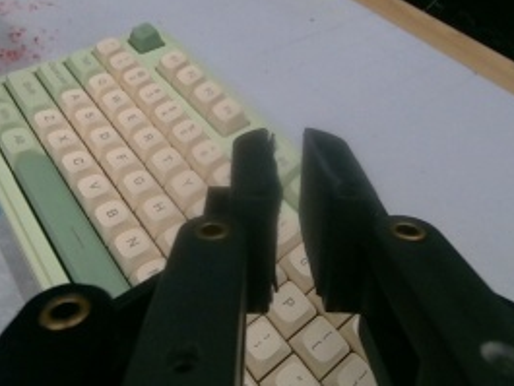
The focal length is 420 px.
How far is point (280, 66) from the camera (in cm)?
34.7
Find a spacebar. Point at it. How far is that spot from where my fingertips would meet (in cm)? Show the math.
Where the fingertips would meet: at (284, 177), depth ≈ 11.2 cm
Spacebar: at (90, 266), depth ≈ 17.5 cm
Ahead = object depth - fingertip depth = 17.5 - 11.2 = 6.3 cm
Right of the fingertips ≈ -7.6 cm
Down from the fingertips ≈ 4.1 cm
Total distance = sqrt(ahead^2 + right^2 + down^2) = sqrt(6.3^2 + (-7.6)^2 + 4.1^2) = 10.7 cm
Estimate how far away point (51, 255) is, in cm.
18.4
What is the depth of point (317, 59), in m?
0.361
